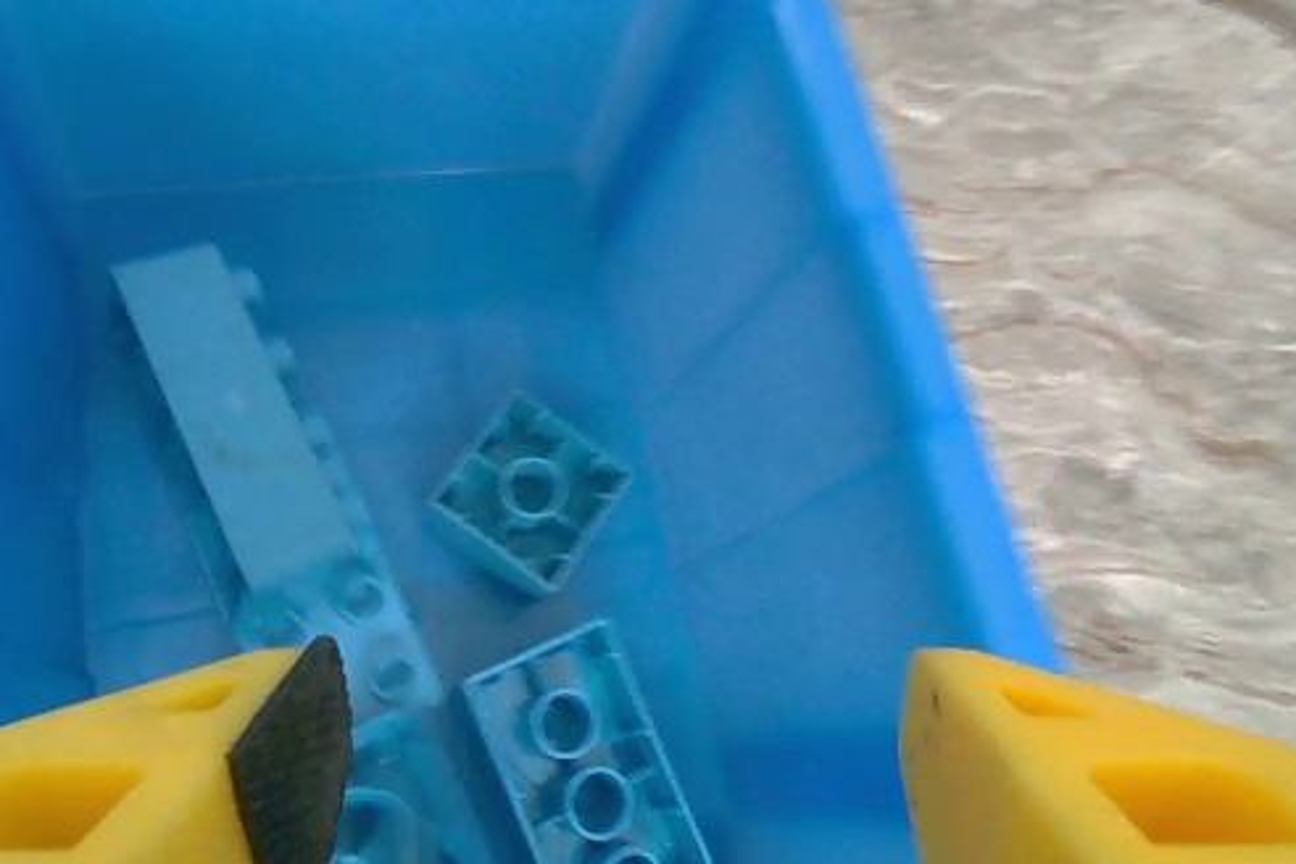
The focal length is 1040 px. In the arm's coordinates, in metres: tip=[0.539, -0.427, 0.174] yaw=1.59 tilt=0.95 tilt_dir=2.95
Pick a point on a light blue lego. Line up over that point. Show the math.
Light blue lego: at (565, 723)
Where the gripper would land: (441, 777)
Offset right in the image ≈ 0.023 m
Offset up in the image ≈ 0.010 m
Image right, in the arm's axes = (cos(yaw), sin(yaw)) = (cos(1.59), sin(1.59)) = (-0.019, 1.000)
Image up, in the arm's axes = (-sin(yaw), cos(yaw)) = (-1.000, -0.019)
Move = offset right * image right + offset up * image up = 0.023 * (-0.019, 1.000) + 0.010 * (-1.000, -0.019) = (-0.010, 0.023) m
Goal = tip + move = (0.539, -0.427) + (-0.010, 0.023) = (0.529, -0.404) m
Length of the move = sqrt((-0.010)^2 + 0.023^2) = 0.025 m
Lined up before the move (within 0.02 m)? 0.025 >= 0.02, so no
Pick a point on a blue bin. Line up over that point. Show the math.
Blue bin: at (480, 64)
Where the gripper would land: (441, 777)
Offset right in the image ≈ -0.006 m (as if seen from straight overhead; perspective puts the point's pixel right of the landing spot)
Offset up in the image ≈ 0.146 m
Image right, in the arm's axes = (cos(yaw), sin(yaw)) = (cos(1.59), sin(1.59)) = (-0.019, 1.000)
Image up, in the arm's axes = (-sin(yaw), cos(yaw)) = (-1.000, -0.019)
Move = offset right * image right + offset up * image up = -0.006 * (-0.019, 1.000) + 0.146 * (-1.000, -0.019) = (-0.146, -0.009) m
Goal = tip + move = (0.539, -0.427) + (-0.146, -0.009) = (0.393, -0.436) m
Length of the move = sqrt((-0.146)^2 + (-0.009)^2) = 0.146 m
Lined up before the move (within 0.02 m)? 0.146 >= 0.02, so no
